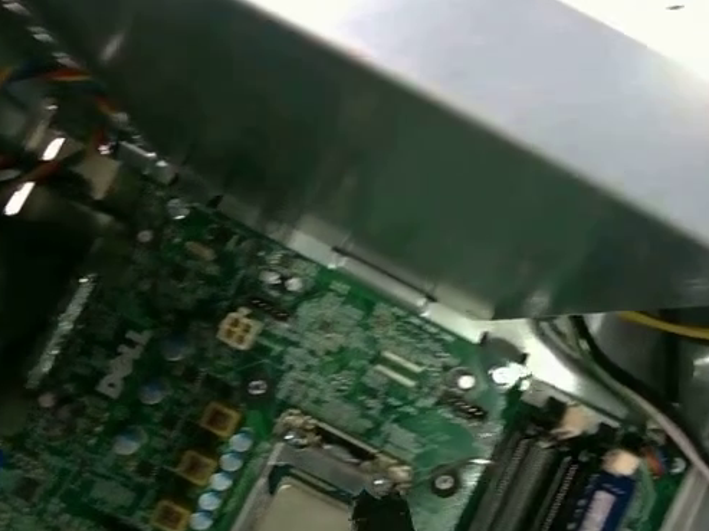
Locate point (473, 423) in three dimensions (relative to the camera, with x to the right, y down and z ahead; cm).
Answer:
(4.3, 5.8, 20.5)

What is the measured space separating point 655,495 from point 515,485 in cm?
5.4

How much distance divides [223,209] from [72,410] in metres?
0.09

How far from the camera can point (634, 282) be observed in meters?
0.09

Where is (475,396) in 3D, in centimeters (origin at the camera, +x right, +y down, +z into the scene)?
(4.4, 4.8, 20.6)

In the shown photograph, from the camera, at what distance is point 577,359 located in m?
0.22

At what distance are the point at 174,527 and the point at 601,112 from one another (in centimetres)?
18.3

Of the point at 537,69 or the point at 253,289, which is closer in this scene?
the point at 537,69

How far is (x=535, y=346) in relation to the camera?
0.22 meters

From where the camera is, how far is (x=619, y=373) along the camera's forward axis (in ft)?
0.68

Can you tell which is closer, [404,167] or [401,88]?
[401,88]

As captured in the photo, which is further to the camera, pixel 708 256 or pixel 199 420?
pixel 199 420

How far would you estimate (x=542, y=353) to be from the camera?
0.717 feet

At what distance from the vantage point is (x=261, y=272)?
206mm

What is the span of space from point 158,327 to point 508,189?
6.06 inches

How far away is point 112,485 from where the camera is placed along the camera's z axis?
0.19 m

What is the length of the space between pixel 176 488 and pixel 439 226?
0.453 feet

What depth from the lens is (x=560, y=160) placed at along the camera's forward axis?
0.07m

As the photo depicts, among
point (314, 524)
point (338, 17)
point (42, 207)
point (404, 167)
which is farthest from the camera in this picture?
point (314, 524)

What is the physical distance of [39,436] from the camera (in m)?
0.20

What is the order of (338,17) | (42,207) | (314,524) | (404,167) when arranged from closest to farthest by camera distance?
(338,17) < (404,167) < (42,207) < (314,524)

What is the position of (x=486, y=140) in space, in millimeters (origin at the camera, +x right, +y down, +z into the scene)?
(17, -16, 73)
